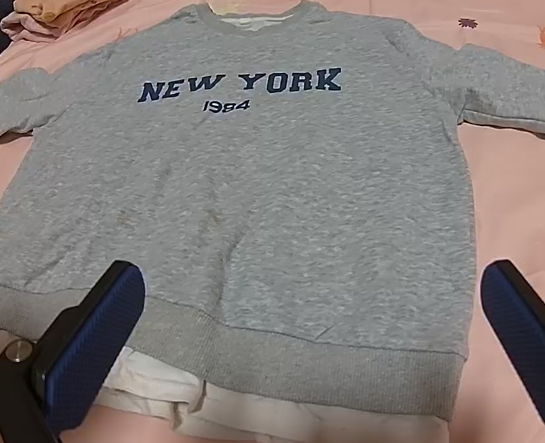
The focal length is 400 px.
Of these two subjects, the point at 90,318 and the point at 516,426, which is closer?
the point at 90,318

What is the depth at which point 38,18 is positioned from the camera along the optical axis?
525 mm

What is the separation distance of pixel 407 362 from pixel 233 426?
106 mm

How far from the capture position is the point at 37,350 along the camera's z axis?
73 millimetres

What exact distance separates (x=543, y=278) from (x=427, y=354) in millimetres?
105

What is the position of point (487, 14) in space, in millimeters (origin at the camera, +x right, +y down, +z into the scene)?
(286, -269, 430)

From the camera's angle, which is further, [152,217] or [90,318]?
[152,217]

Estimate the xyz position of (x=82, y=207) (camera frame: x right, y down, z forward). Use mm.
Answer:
(-164, -6, 323)

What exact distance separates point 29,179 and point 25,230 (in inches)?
2.75

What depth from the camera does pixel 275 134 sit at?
350 millimetres

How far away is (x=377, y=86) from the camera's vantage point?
370 mm

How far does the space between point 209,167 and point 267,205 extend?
6.6cm

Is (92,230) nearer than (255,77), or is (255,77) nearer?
(92,230)

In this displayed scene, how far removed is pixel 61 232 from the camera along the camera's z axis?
30.7 centimetres

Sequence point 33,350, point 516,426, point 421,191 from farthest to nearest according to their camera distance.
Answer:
point 421,191
point 516,426
point 33,350

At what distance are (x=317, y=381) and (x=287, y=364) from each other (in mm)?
20

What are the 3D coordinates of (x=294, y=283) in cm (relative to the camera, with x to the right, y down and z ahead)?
(1.4, 4.0, 26.1)

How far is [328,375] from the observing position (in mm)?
219

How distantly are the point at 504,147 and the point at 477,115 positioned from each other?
0.131 feet

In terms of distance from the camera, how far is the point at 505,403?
19.6cm

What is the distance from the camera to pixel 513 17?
0.425 meters

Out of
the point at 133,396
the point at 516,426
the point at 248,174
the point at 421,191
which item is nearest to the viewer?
the point at 516,426

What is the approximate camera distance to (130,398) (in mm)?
229
